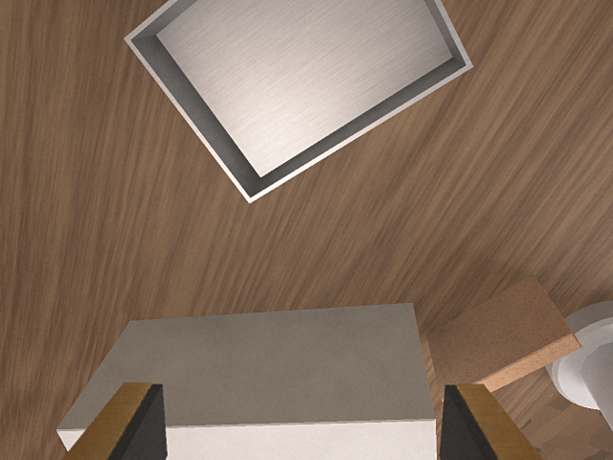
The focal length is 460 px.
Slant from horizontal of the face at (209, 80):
0°
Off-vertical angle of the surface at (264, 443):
90°
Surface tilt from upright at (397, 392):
0°
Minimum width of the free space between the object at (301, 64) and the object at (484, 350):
15.8 cm
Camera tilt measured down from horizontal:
63°
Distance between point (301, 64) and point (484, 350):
21.5 cm
